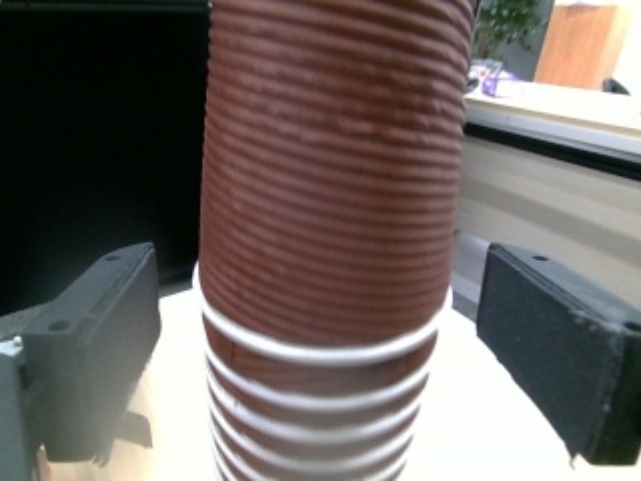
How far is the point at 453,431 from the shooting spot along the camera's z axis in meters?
0.434

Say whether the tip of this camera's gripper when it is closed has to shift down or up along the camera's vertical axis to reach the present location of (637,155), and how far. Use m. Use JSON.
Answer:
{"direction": "up", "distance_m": 0.185}

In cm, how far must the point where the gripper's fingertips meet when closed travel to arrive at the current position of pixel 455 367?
44.8

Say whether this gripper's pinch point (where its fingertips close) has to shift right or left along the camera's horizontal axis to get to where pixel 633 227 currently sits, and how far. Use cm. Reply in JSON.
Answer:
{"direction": "right", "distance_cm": 88.9}

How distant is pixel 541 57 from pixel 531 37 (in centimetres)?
20.8

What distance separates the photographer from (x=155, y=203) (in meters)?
1.350

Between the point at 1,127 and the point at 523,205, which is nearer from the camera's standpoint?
the point at 1,127

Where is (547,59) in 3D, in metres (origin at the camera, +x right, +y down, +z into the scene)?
(2.006, -1.612, 4.046)

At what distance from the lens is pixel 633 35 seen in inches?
144.73

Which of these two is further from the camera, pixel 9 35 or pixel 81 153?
pixel 81 153

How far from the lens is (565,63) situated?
3.920 meters

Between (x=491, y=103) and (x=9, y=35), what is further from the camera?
(x=491, y=103)

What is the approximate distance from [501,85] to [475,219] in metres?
0.490

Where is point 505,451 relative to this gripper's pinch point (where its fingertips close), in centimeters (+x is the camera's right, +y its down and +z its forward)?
(17.2, 18.9, 30.5)

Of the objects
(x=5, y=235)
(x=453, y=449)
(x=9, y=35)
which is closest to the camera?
(x=453, y=449)

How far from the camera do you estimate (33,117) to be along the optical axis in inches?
41.79

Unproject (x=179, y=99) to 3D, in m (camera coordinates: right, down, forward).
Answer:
(-0.416, -0.416, 1.244)

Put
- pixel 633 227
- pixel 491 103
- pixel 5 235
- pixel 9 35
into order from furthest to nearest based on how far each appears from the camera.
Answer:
1. pixel 491 103
2. pixel 633 227
3. pixel 5 235
4. pixel 9 35

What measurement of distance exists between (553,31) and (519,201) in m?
3.234

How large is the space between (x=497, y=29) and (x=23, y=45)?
404.8 centimetres

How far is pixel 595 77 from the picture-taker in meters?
3.709

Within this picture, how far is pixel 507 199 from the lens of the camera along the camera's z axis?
5.265 ft

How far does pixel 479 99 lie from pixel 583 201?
0.481m

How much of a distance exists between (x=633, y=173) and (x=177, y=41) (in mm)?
1137

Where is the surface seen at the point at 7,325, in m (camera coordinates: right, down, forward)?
(-0.973, 0.265, 1.260)

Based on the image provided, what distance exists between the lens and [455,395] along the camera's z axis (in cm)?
47.4

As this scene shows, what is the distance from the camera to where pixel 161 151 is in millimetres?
1284
